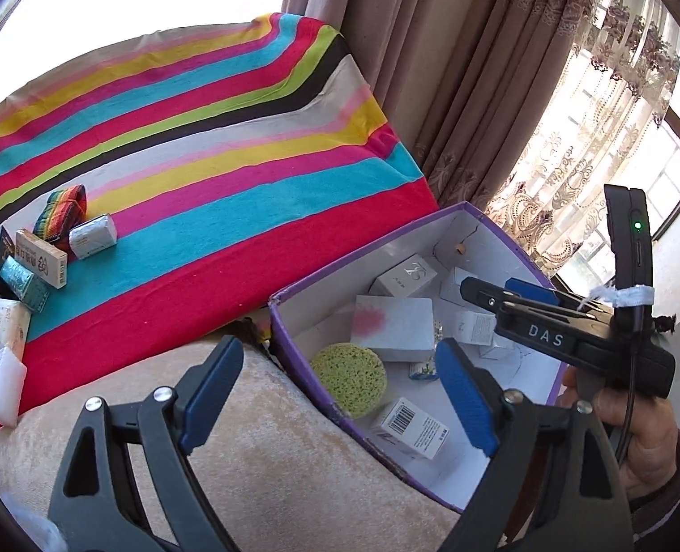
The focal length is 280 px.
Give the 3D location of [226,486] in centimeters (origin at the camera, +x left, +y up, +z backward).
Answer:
(4.9, -9.3, -8.7)

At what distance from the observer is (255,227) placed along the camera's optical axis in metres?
0.243

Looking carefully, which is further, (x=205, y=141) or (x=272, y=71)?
(x=272, y=71)

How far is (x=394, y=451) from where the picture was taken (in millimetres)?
231

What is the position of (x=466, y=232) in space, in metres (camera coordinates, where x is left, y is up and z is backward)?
(-0.184, 0.062, -0.371)

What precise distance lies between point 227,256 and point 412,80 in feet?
2.450

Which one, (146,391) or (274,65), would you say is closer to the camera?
(146,391)

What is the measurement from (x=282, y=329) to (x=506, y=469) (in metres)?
0.166

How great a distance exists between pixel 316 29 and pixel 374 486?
57.2 centimetres

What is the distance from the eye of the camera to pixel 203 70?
1.234 ft

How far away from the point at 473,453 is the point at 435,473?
0.162 feet

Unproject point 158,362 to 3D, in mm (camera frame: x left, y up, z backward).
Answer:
(118, -58, -145)

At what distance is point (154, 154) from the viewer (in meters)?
0.280

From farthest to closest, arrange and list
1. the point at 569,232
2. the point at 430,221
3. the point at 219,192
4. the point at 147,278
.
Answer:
1. the point at 569,232
2. the point at 430,221
3. the point at 219,192
4. the point at 147,278

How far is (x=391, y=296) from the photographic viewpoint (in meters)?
0.312

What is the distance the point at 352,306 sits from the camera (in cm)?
34.0

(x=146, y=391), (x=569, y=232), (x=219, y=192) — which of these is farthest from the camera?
(x=569, y=232)

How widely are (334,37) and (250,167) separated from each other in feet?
0.890

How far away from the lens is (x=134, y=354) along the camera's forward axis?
0.151 m

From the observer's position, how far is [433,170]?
912 mm

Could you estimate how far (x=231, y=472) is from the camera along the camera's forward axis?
94 mm

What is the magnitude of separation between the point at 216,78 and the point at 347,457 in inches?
23.12

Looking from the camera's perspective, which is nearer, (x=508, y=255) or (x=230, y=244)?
(x=230, y=244)
